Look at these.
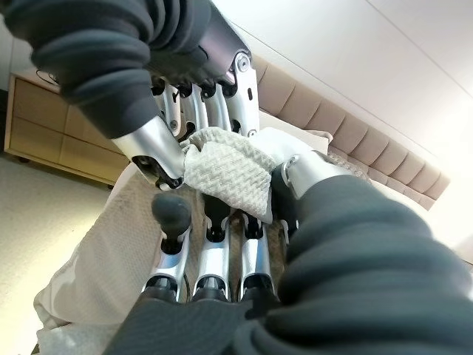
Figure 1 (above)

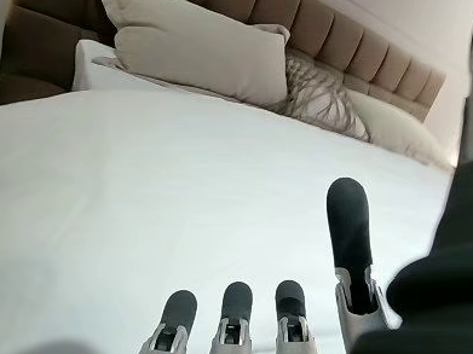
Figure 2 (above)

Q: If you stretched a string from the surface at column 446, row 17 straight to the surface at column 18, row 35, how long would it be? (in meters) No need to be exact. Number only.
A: 2.0
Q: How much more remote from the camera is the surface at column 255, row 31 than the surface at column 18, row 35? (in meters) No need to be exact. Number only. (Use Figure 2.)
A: 0.2
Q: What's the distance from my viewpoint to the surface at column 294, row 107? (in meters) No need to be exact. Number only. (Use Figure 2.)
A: 1.3
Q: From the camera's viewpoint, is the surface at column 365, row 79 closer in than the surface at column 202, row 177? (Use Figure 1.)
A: No.
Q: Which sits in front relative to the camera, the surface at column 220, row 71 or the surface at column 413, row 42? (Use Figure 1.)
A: surface at column 220, row 71
